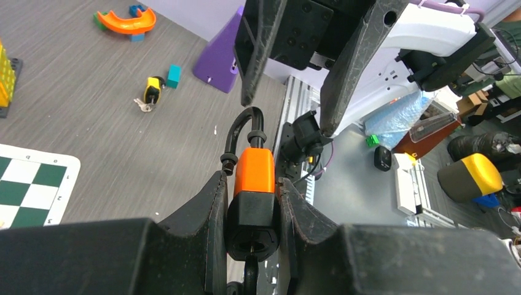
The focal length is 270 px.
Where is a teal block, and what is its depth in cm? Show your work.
Location: (174, 73)
Edges: (170, 87), (176, 66)
Apparent size = √((176 − 170)² + (87 − 66)²) = 22 px
Actual size ≈ 5.4 cm
Distance from the camera = focal length × actual size / apparent size = 270 × 5.4 / 22 = 66.3 cm
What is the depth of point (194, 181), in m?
0.544
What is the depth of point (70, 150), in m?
0.463
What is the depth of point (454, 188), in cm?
246.1
